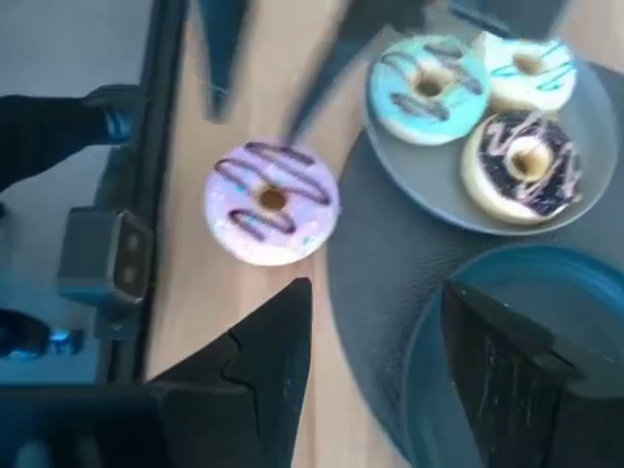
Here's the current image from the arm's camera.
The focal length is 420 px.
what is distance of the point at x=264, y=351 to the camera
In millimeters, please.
69

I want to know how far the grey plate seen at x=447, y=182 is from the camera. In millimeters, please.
289

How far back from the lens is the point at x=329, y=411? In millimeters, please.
247

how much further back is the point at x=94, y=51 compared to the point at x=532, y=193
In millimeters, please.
98

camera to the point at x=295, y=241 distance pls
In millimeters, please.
253

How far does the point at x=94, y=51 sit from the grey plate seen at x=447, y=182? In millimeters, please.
307

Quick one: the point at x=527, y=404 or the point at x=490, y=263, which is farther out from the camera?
point at x=490, y=263

